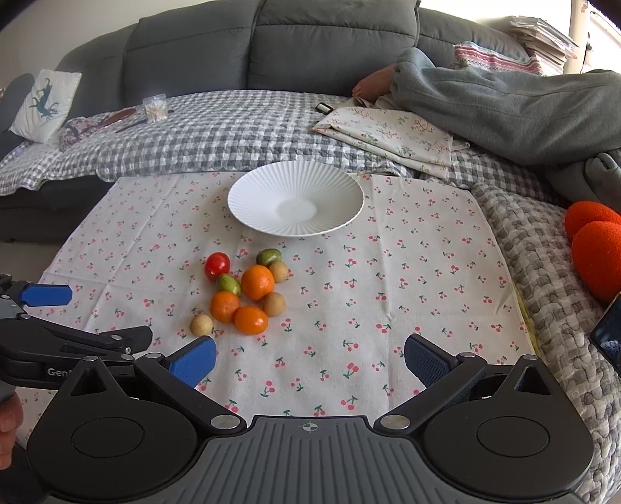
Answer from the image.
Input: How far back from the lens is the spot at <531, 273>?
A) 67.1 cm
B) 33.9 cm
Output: B) 33.9 cm
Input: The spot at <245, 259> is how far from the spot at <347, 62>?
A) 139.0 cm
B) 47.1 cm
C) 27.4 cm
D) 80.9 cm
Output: D) 80.9 cm
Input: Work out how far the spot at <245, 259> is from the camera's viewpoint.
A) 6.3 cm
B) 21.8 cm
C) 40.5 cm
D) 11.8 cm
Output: C) 40.5 cm
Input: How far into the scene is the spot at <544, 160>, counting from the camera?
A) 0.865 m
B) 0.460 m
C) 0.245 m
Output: B) 0.460 m
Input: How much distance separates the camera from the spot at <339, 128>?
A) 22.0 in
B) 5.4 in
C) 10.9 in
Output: A) 22.0 in
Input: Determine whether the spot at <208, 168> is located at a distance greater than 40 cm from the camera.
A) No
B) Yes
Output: B) Yes
